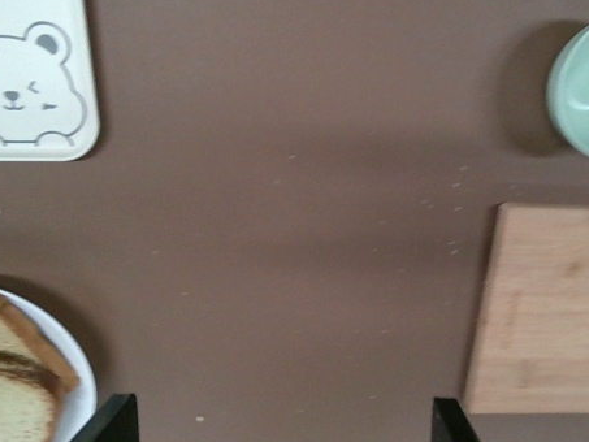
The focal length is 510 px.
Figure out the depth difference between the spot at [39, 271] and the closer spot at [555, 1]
2.8 inches.
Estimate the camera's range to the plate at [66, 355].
19.1 inches.
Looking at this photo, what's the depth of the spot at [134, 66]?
17.0 inches.
